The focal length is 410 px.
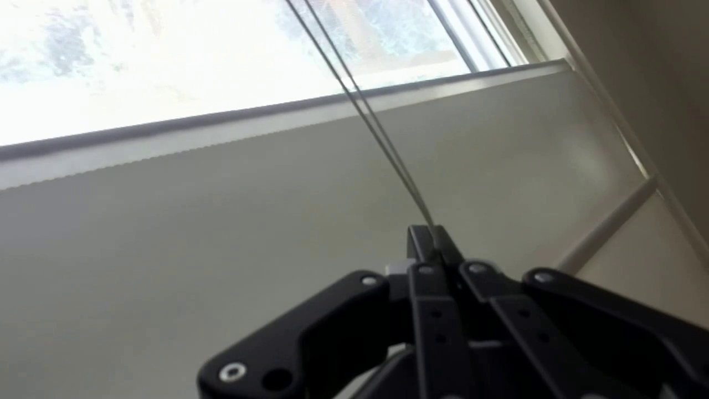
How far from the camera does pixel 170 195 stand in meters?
0.23

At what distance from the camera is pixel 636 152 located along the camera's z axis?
0.64 meters

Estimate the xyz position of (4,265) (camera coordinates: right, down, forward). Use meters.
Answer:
(-0.155, 0.028, 0.179)

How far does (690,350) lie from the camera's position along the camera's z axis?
0.09 m

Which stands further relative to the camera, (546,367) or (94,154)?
(94,154)

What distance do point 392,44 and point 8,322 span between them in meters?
0.60

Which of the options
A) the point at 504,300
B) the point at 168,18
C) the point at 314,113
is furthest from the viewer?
the point at 168,18

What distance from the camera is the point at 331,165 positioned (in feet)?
0.97

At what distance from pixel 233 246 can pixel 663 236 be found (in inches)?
24.30

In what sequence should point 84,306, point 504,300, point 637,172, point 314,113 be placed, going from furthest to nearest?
point 637,172, point 314,113, point 84,306, point 504,300

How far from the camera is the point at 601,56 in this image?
68.3cm

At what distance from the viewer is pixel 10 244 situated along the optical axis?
0.18 meters

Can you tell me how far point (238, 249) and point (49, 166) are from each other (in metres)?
0.10

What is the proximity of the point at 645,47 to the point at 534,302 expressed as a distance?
0.95 meters

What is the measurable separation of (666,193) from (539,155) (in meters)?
0.29

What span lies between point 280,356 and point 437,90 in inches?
14.70

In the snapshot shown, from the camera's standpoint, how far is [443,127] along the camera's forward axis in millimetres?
396

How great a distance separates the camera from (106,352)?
7.31 inches

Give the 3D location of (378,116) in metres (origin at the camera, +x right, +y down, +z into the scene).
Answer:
(0.019, -0.074, 0.350)

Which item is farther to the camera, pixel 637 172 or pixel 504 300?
pixel 637 172

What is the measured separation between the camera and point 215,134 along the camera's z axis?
0.26m

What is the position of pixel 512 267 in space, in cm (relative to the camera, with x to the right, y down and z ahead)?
(13.9, 5.9, 36.5)

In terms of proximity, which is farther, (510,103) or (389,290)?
(510,103)
